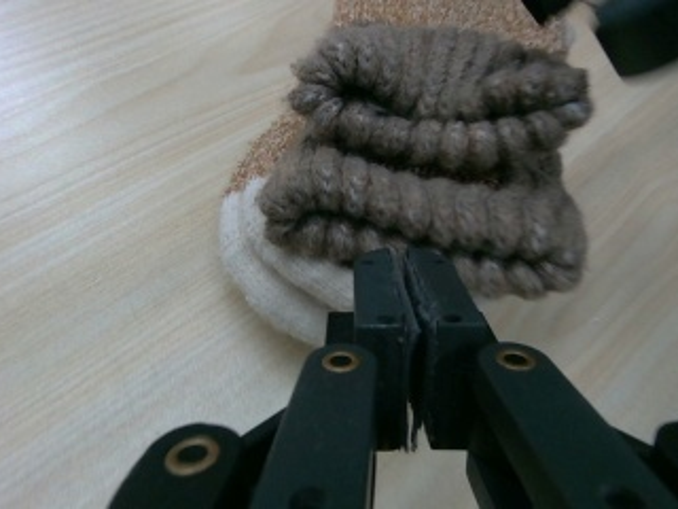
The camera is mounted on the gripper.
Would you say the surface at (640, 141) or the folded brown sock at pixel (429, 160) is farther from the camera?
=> The surface at (640, 141) is the more distant one.
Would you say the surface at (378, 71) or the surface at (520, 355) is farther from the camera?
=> The surface at (378, 71) is the more distant one.
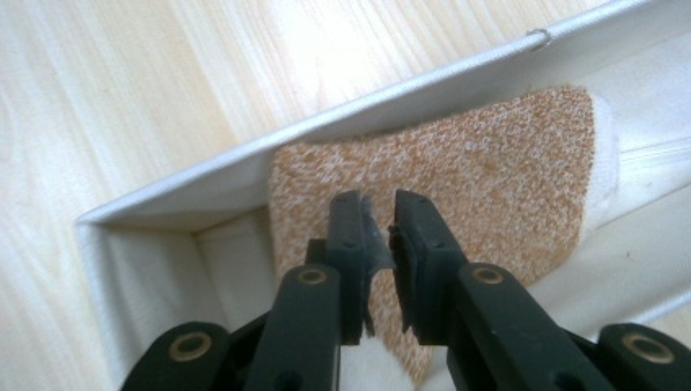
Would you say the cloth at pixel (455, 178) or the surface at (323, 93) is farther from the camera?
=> The surface at (323, 93) is the more distant one.
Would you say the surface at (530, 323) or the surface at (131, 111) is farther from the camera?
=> The surface at (131, 111) is the more distant one.
